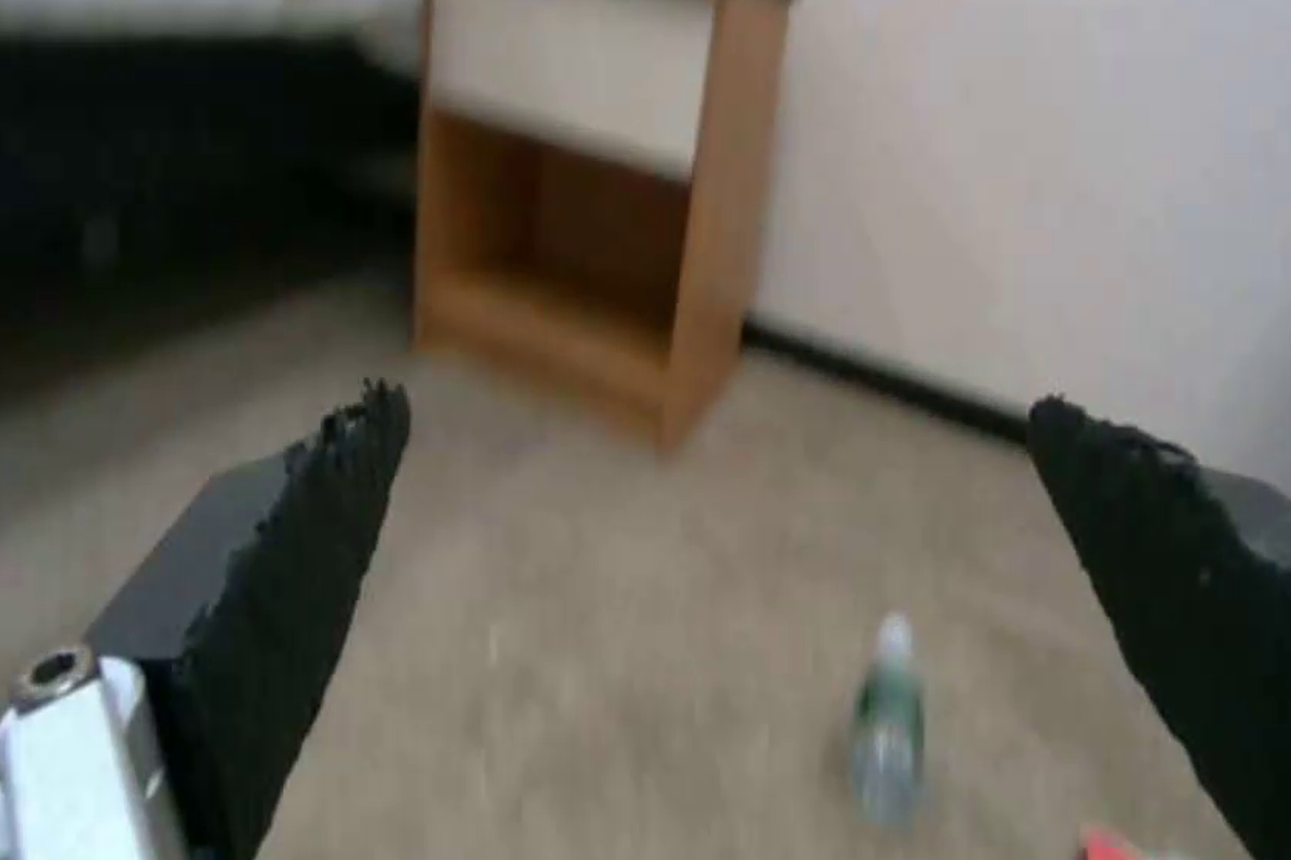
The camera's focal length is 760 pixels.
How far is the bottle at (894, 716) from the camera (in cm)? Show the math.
Physical span: about 5.6 cm
Edge pixels: (853, 715), (925, 718)
Span in pixels = sqrt((925 - 853)^2 + (718 - 715)^2) = 72 px
Depth = focal length * physical span / span in pixels = 760 * 5.6 / 72 = 59.1 cm
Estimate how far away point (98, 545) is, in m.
0.68
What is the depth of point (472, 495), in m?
0.83
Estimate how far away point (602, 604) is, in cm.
73.4
